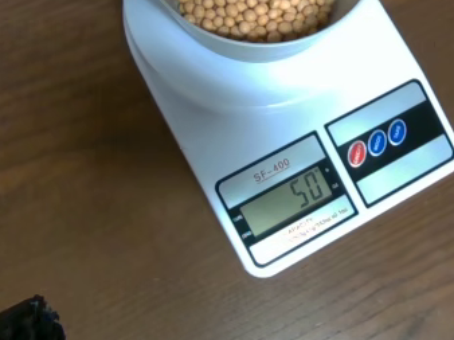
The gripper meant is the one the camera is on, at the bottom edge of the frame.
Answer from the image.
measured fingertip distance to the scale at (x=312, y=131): 174 millimeters
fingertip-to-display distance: 161 millimeters
